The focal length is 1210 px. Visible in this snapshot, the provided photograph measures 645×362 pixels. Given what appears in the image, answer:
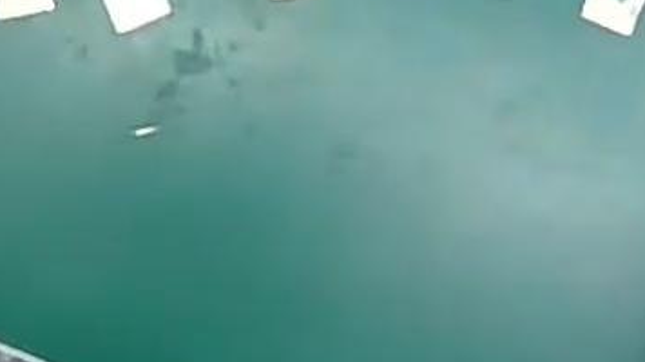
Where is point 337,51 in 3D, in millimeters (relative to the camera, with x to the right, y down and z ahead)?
(4, -35, 328)

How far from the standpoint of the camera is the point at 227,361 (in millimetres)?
330

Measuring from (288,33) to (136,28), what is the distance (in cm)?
4.1

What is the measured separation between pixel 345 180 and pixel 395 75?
32 mm

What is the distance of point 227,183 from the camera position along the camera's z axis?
0.33 metres

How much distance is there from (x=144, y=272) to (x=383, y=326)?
0.07m

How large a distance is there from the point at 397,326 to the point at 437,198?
0.122ft

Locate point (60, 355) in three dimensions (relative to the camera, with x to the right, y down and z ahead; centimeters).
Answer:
(-7.0, 4.7, 32.5)

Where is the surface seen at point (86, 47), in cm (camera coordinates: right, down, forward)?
(-6.3, -3.6, 32.0)

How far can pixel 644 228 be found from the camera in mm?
346

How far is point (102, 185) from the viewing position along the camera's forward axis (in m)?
0.33

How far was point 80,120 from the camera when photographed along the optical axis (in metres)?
0.32

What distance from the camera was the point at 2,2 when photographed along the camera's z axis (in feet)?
1.04

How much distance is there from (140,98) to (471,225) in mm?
98

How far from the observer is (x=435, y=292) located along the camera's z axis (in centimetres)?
34.0

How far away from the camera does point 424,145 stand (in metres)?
0.33

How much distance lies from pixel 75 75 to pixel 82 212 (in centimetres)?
3.7

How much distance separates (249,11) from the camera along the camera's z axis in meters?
0.33
